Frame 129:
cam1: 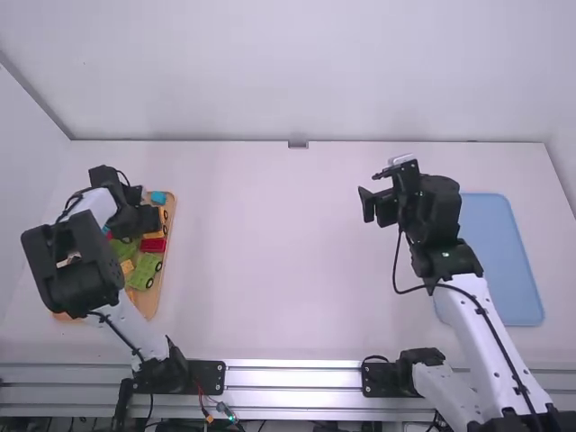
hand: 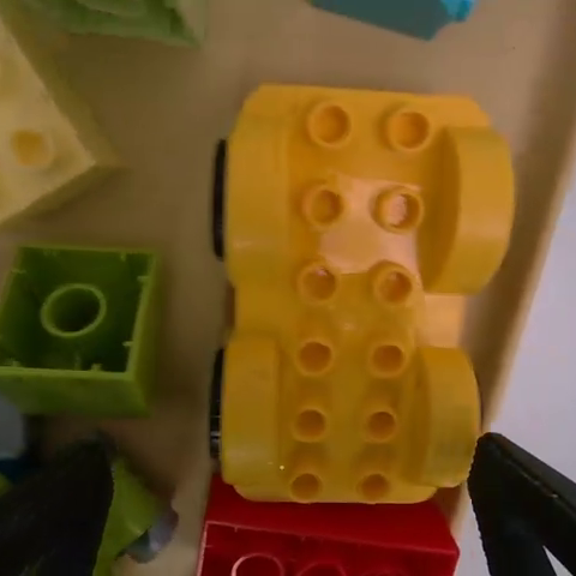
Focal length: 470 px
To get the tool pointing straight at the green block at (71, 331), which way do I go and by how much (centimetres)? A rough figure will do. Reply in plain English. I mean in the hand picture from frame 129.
The gripper is lined up with the green block at (71, 331) once it moves 5 cm left and 2 cm up.
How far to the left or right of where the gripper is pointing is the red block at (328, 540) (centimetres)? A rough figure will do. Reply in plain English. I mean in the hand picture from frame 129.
Relative to the jaws, the side-to-side position of the red block at (328, 540) is 1 cm right.
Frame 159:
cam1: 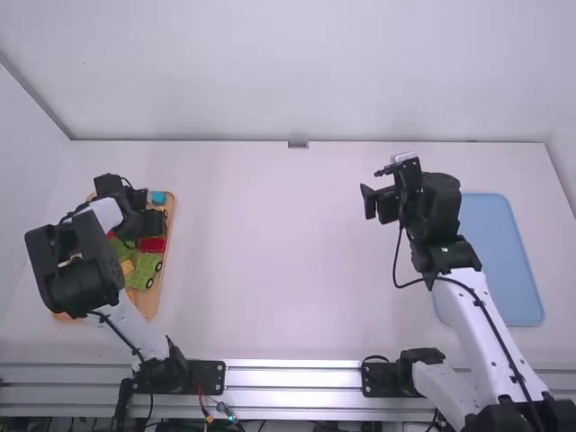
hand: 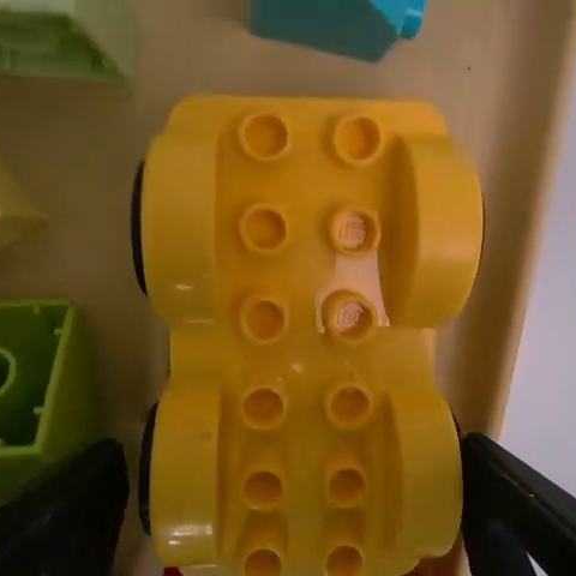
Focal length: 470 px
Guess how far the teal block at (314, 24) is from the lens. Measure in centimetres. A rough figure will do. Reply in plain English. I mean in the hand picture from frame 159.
The picture puts the teal block at (314, 24) at a depth of 9 cm.
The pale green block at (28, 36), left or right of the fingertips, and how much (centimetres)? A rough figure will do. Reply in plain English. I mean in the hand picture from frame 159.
The arm's lateral step to align the jaws with the pale green block at (28, 36) is 5 cm left.
